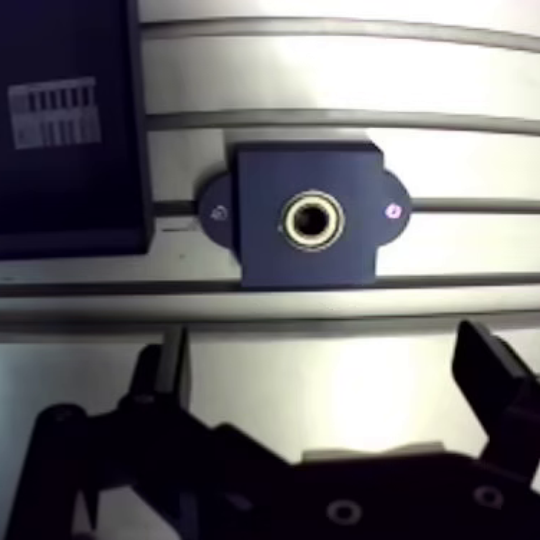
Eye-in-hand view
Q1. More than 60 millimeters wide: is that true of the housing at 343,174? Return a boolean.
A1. true

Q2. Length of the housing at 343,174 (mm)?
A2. approximately 118 millimeters

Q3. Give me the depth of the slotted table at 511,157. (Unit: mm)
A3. approximately 289 millimeters

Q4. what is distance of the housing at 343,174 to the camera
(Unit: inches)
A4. approximately 10.7 inches

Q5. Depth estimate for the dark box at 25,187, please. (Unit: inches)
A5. approximately 11.6 inches

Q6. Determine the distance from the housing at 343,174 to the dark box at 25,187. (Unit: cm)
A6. approximately 17.5 centimeters

